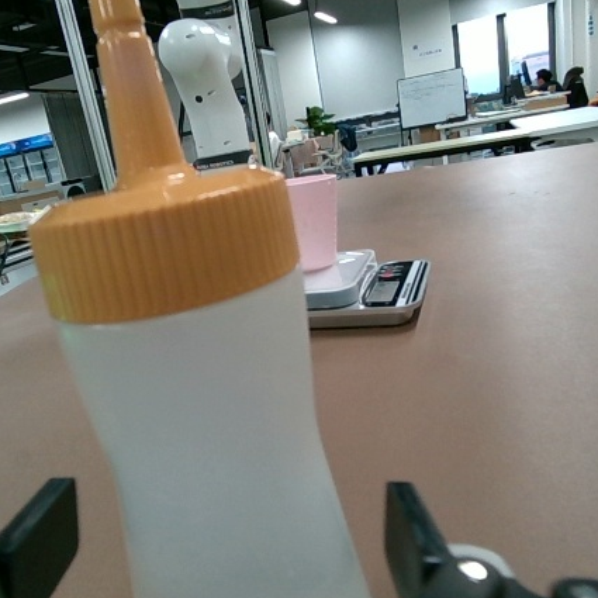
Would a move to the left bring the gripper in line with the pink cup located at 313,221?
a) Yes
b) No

b)

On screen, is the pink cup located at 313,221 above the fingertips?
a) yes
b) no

a)

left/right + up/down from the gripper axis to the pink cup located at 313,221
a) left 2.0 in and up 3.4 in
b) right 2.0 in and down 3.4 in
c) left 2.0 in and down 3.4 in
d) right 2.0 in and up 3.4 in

d)

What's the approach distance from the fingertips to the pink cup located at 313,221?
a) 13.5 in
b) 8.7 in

a)

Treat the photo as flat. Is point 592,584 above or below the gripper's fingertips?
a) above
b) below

b)

